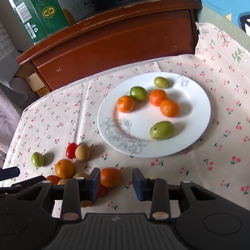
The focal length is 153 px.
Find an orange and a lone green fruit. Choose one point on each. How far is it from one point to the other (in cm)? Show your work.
Orange: pixel (110, 177), depth ≈ 19.5 cm
Lone green fruit: pixel (37, 159), depth ≈ 26.8 cm
Offset across the image ≈ 14.6 cm
Depth offset = 26.8 - 19.5 = 7.3 cm
Distance = √(offset across the image² + depth offset²) = √(14.6² + 7.3²) = 16.3 cm
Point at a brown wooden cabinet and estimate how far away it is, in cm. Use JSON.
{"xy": [113, 45], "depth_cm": 32.9}
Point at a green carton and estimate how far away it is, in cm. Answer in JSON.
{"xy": [39, 18], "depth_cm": 24.2}
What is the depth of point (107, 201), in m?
0.197
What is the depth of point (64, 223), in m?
0.052
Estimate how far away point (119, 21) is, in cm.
27.8
